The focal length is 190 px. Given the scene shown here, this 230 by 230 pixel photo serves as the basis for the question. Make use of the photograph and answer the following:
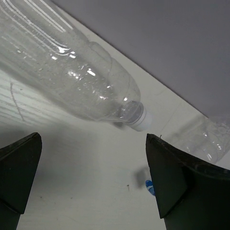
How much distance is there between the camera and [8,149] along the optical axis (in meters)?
0.100

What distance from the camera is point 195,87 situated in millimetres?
293

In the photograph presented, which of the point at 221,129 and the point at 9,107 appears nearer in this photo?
the point at 9,107

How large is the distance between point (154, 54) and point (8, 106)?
180 millimetres

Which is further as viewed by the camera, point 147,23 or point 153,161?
point 147,23

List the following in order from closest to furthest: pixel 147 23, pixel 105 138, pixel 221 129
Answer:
pixel 147 23 < pixel 105 138 < pixel 221 129

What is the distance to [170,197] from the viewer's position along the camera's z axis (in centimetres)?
9.7

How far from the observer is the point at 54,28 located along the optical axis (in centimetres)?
19.5

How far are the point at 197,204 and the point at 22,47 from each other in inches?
7.44

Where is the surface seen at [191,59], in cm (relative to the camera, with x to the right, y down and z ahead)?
(9.1, -6.6, 23.1)

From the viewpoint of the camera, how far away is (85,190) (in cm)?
22.9

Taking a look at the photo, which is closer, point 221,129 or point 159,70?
point 159,70

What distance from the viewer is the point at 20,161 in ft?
0.349

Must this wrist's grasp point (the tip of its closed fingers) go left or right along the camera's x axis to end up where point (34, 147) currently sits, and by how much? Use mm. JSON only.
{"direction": "left", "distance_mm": 40}

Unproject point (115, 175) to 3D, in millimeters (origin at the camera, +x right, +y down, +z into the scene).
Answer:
(1, 83, 258)

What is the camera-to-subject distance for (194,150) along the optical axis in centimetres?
37.5

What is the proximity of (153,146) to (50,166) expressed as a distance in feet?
0.414

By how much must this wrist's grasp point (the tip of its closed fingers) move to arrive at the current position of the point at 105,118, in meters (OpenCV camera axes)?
(0.005, -0.014, 0.097)

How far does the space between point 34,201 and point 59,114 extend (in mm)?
97

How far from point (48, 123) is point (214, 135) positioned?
0.361 m

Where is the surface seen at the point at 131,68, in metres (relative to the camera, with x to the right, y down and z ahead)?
(0.023, -0.066, 0.269)

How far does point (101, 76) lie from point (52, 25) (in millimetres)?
80

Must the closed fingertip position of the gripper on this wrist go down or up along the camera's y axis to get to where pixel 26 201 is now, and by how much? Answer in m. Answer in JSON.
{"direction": "down", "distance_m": 0.038}

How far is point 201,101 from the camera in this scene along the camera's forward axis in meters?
0.334

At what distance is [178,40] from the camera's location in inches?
8.10

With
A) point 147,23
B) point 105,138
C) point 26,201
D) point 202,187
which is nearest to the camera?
point 202,187

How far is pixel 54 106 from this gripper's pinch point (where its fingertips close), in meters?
0.078
